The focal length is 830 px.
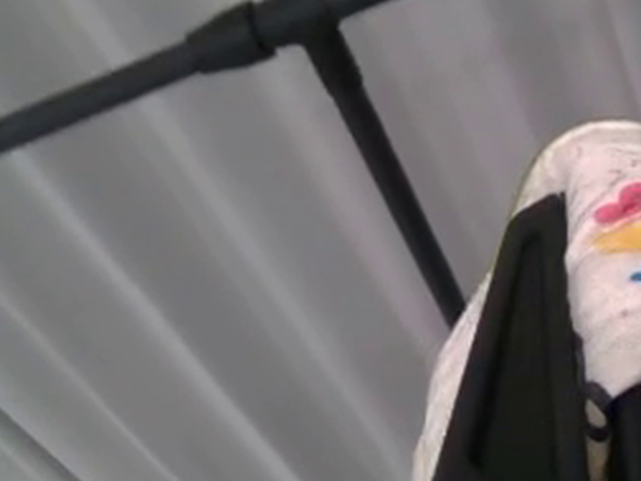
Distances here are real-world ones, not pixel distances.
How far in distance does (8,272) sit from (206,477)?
516 millimetres

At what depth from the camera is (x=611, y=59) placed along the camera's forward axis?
3.488ft

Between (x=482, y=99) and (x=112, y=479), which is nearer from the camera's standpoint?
(x=482, y=99)

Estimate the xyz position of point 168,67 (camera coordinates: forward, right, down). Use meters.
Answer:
(0.500, -0.083, -0.100)

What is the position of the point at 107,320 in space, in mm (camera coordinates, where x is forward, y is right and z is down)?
(1397, -322, 127)

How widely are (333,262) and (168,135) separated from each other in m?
0.311

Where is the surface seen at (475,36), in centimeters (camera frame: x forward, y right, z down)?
(107.5, 20.8, -27.2)

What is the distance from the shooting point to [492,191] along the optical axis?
121.1 centimetres

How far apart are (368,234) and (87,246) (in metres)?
0.414

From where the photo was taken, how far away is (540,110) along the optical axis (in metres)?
1.121

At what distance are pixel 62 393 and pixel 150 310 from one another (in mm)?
254

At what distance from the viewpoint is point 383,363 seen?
1437mm

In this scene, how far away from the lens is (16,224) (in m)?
1.306

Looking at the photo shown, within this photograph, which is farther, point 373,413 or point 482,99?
point 373,413

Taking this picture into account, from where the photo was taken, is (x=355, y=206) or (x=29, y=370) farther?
(x=29, y=370)

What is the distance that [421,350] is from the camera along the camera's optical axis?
1.415 metres

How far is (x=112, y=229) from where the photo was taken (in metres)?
1.291

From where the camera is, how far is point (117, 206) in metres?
1.277

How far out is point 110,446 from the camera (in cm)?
155.5

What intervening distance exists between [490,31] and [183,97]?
421 millimetres

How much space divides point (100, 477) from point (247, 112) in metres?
0.794
